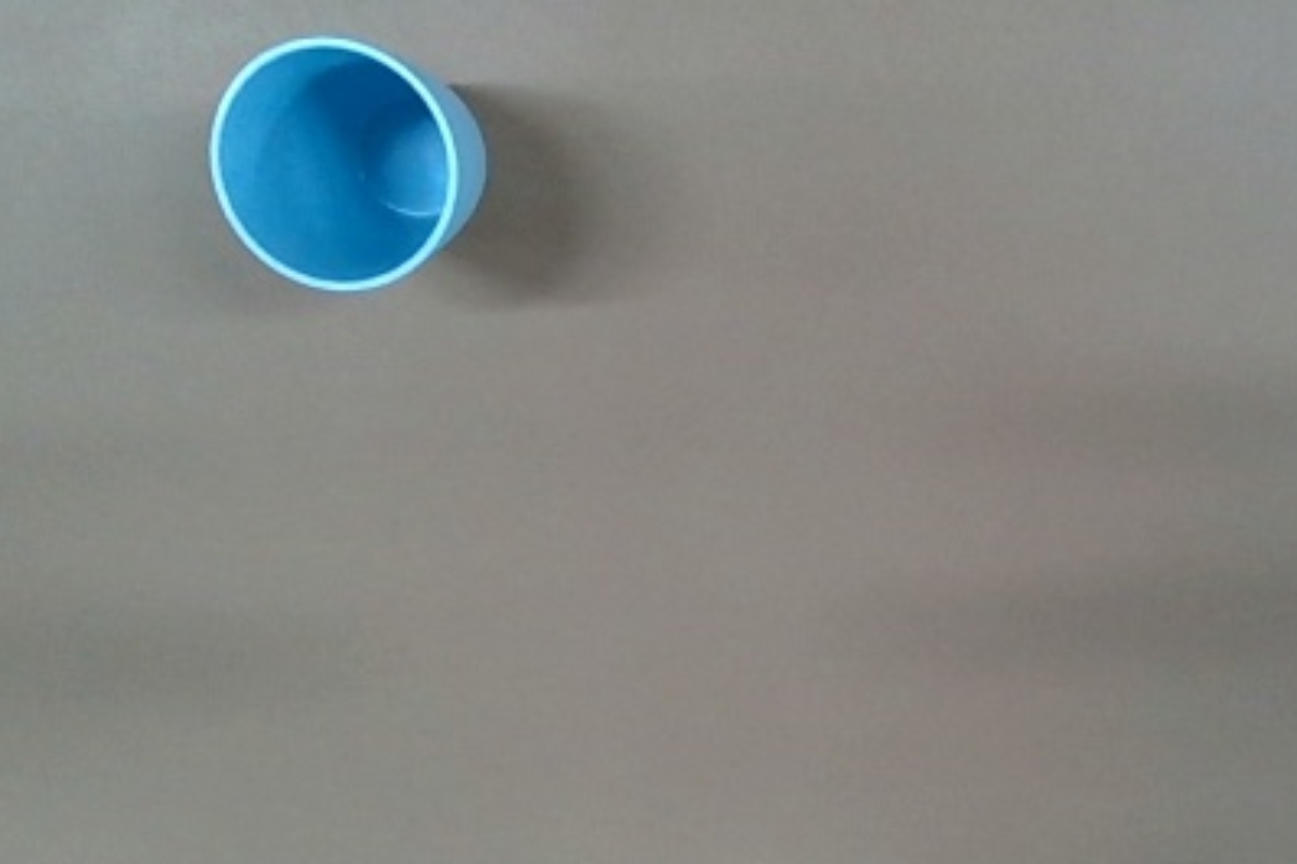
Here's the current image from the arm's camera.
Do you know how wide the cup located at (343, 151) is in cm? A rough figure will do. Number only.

8

